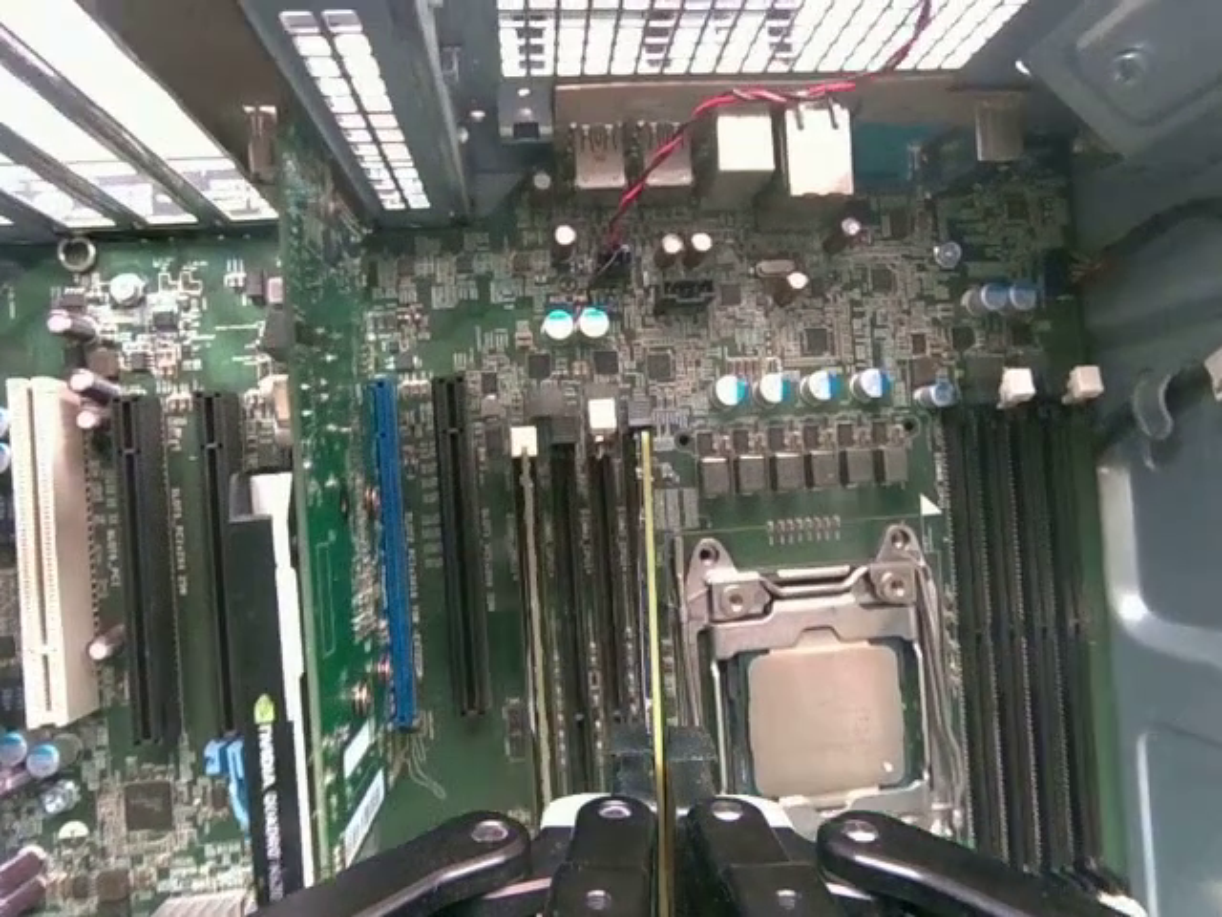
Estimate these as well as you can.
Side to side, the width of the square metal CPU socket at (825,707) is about 4 cm.
